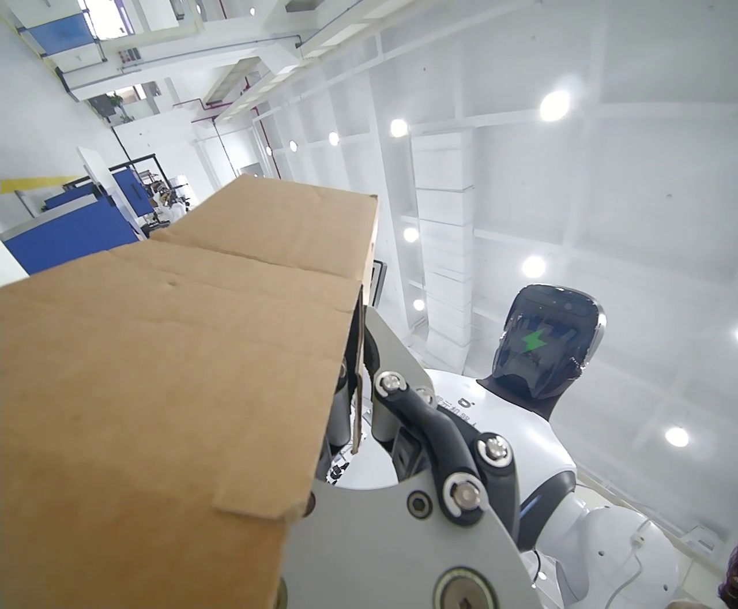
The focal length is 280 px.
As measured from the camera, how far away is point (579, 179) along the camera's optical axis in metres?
3.663

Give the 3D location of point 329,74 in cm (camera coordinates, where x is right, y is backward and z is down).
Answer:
(-62.6, -555.6, -497.9)

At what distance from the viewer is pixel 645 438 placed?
13.959 ft

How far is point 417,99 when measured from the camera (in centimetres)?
462.9

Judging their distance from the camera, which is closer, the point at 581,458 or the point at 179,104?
the point at 581,458

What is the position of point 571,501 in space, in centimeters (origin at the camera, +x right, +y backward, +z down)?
(29.1, -35.4, 26.0)

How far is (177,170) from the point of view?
696.4 centimetres

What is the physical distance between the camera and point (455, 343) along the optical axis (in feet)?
20.720

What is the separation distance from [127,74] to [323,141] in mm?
3869

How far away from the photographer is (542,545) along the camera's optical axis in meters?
0.345

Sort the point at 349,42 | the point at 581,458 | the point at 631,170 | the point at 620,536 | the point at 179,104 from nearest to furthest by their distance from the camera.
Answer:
the point at 620,536 < the point at 631,170 < the point at 349,42 < the point at 581,458 < the point at 179,104

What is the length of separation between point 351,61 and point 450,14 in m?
2.147

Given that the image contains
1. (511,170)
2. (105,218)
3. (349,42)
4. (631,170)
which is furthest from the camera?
(349,42)

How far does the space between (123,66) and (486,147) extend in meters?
6.244

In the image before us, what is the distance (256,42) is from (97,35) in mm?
2513

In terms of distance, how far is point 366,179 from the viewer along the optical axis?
20.266 ft

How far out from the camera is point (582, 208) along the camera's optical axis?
12.449 feet

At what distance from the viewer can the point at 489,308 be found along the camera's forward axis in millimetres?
5735

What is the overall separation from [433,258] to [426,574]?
578.1cm

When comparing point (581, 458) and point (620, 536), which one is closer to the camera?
point (620, 536)

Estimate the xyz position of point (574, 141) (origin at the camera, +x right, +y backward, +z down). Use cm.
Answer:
(288.9, -349.1, -229.4)

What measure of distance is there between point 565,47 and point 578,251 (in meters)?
2.677

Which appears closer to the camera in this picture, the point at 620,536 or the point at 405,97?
the point at 620,536
